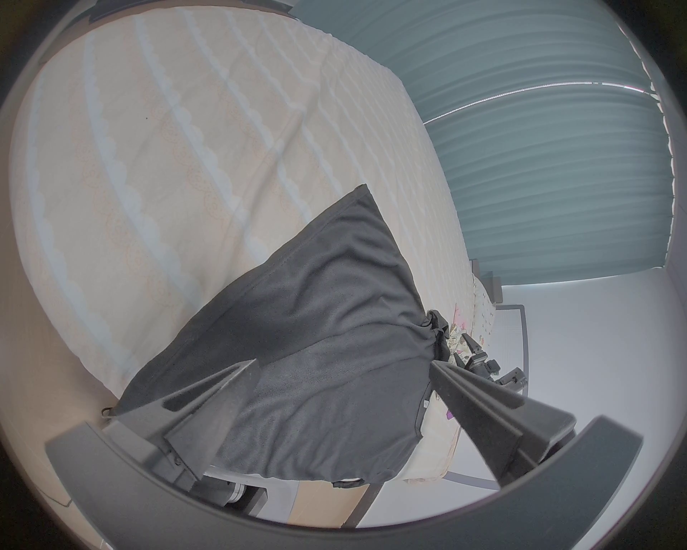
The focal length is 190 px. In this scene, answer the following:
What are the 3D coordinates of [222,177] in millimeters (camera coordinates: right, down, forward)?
(-108, -88, 139)

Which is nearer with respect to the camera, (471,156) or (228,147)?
(228,147)

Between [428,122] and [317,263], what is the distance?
153.8 cm

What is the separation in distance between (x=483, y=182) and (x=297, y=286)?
65.52 inches

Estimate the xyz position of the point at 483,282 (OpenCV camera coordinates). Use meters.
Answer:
(1.490, 0.084, 1.671)

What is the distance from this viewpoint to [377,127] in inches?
14.69

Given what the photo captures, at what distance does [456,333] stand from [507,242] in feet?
4.457

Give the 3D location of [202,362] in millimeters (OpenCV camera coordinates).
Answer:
(-106, 67, 113)

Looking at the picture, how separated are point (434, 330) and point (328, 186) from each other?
0.450 m

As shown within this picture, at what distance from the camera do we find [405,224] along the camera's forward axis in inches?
15.98

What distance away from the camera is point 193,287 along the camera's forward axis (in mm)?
120

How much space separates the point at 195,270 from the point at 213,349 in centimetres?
6.3

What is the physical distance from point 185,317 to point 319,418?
18.0 centimetres

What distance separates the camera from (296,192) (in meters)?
0.199

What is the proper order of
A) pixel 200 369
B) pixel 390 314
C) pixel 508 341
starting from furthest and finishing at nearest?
pixel 508 341
pixel 390 314
pixel 200 369

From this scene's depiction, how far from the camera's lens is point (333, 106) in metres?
0.262

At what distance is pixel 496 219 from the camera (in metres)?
1.259

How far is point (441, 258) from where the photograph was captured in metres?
0.622

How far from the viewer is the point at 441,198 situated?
77.3cm

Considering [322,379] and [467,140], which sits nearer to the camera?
[322,379]

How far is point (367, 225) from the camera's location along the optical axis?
279mm

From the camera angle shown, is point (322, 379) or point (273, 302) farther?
point (322, 379)

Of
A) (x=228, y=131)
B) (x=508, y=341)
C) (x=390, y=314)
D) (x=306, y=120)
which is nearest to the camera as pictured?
(x=228, y=131)
